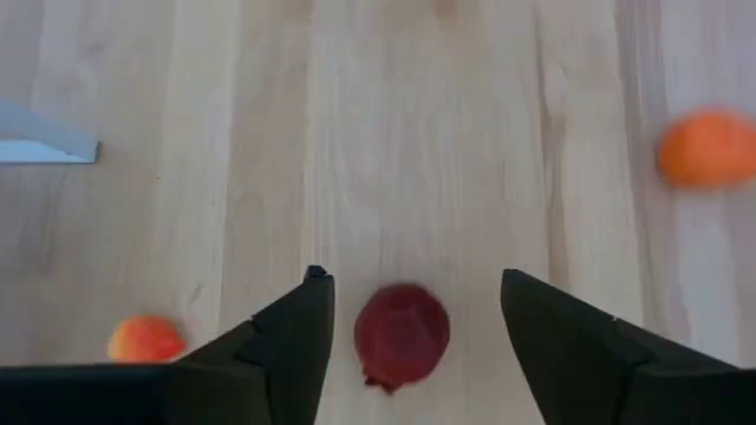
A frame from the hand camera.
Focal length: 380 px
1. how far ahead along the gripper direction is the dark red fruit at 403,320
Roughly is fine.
About 5 cm along the axis.
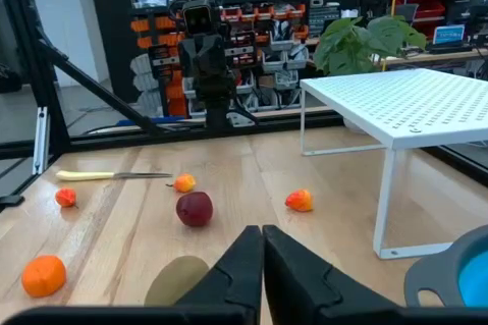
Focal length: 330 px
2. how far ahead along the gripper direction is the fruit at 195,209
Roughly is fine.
About 28 cm along the axis.
